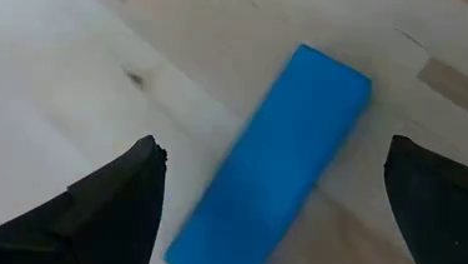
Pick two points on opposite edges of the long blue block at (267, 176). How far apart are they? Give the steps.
Real size ≈ 2.5 cm
Edge pixels: (229, 151), (303, 199)
Size in pixels = √((303 - 229)² + (199 - 151)²) = 88 px
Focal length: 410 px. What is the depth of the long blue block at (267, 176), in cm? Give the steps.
Depth = focal length · real size / size in pixels = 410 · 2.5 / 88 = 11.6 cm
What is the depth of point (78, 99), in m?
0.150
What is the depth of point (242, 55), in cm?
13.8
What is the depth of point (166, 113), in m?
0.140
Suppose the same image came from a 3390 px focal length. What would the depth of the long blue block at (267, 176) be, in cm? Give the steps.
Depth = focal length · real size / size in pixels = 3390 · 2.5 / 88 = 96.3 cm
